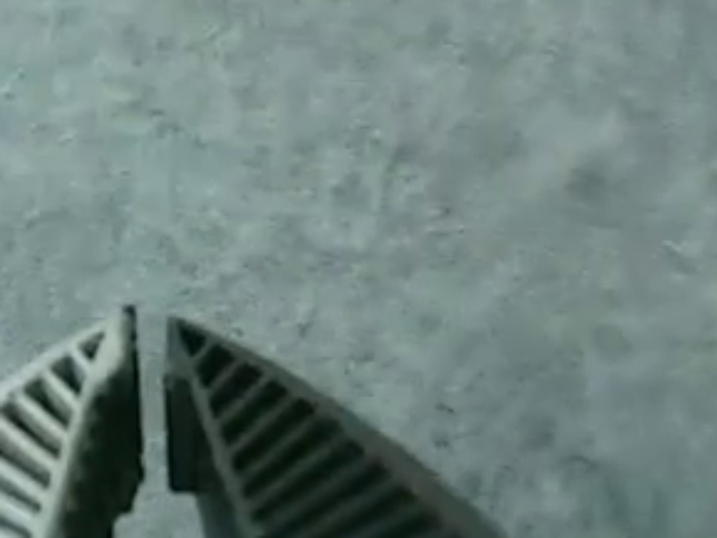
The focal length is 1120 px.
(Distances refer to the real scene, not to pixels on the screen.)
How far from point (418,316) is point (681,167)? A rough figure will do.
75 millimetres
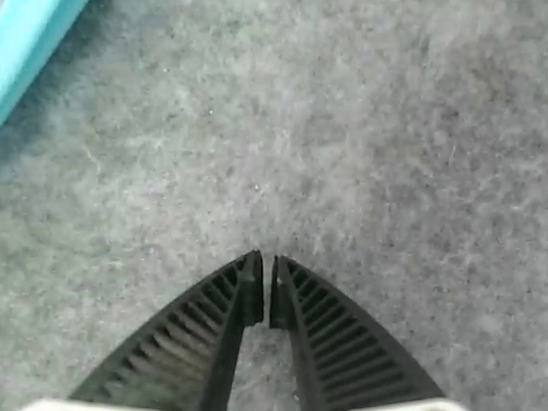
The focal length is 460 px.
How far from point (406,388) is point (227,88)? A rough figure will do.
95 millimetres
